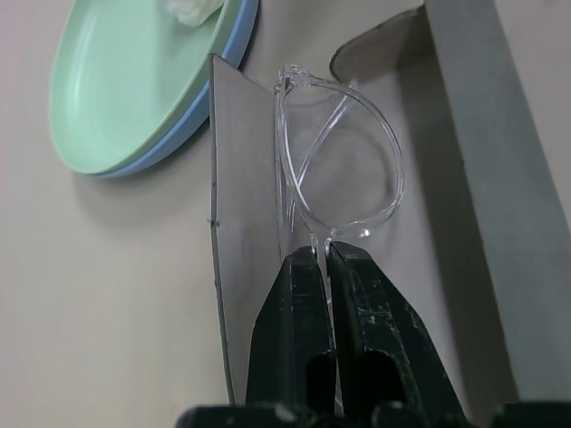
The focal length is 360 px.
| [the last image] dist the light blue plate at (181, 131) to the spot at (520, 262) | 6.2 inches. |
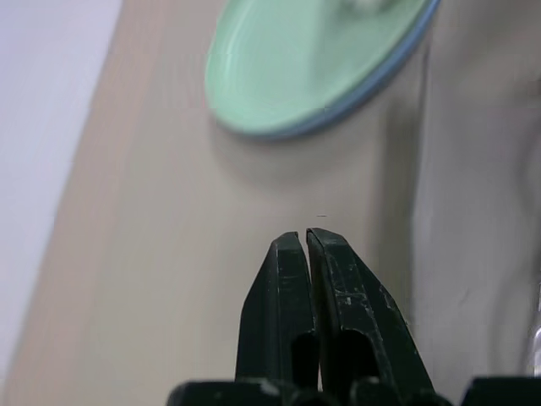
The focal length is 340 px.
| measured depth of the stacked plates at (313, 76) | 8.8 inches. |
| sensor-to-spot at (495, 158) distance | 5.6 inches. |
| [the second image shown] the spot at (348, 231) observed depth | 7.0 inches. |
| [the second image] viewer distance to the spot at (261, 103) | 9.7 inches. |
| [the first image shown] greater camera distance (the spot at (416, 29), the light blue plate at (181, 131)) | The light blue plate at (181, 131). |
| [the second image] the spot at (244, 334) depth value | 2.5 inches. |
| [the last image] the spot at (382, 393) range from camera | 2.1 inches. |
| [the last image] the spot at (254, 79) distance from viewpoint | 10.3 inches. |
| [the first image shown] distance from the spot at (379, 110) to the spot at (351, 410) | 4.2 inches. |
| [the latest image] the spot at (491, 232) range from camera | 5.4 inches. |
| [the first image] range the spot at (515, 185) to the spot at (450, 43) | 1.7 inches. |
